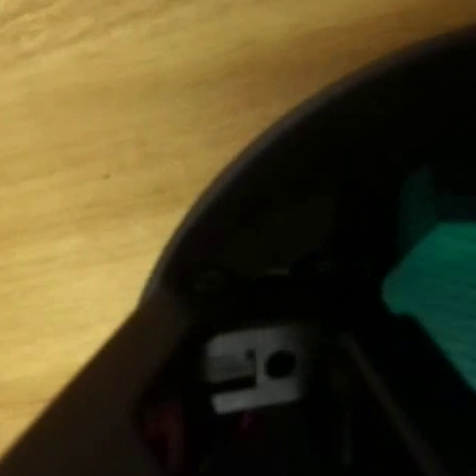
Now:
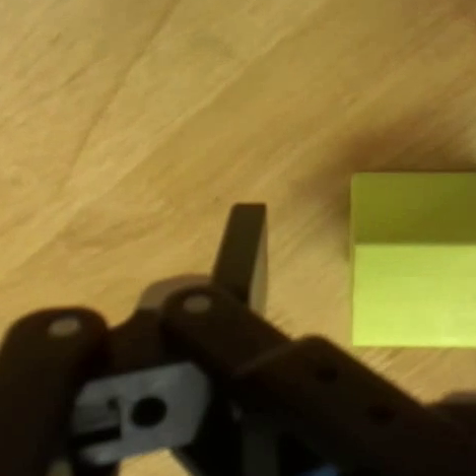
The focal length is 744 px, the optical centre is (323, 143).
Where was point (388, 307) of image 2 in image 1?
out of view
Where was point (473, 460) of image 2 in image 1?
on the gripper
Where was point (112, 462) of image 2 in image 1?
on the gripper
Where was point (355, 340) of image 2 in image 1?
out of view
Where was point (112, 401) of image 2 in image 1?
on the gripper
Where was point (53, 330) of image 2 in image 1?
on the gripper
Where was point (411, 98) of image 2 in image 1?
out of view
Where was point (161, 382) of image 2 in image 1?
on the gripper
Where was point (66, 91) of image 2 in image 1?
out of view
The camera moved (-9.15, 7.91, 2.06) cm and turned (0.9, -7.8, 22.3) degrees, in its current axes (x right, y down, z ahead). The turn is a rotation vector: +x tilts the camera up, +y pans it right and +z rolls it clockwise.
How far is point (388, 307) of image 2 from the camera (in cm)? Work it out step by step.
Same point in image 1: out of view, so can't triangulate
Depth ~ 16.8 cm
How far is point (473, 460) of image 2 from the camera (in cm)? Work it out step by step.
Same point in image 1: it moves with the camera, so can't triangulate
Depth ~ 7.4 cm
